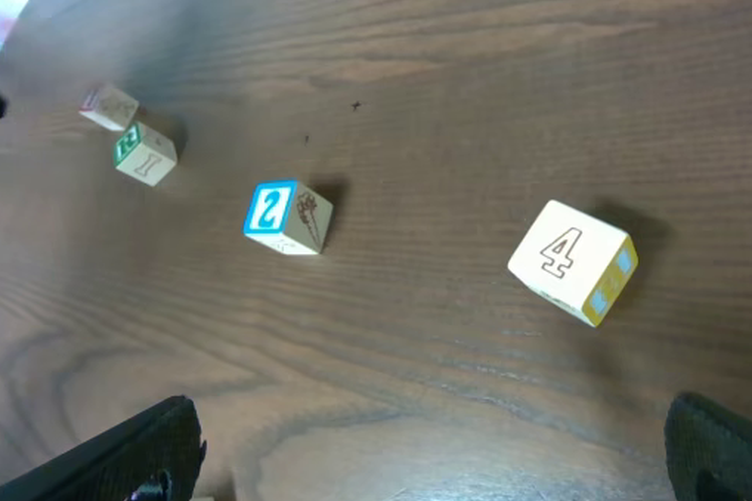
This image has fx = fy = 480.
The cube at (x=572, y=262) sideways from the fingers: how far?
A) left 4.8 cm
B) right 4.8 cm
Answer: B
If the gripper moves 6 cm in the direction it points, is it still short of the cube at (x=572, y=262), or not?
A) Yes
B) No
Answer: A
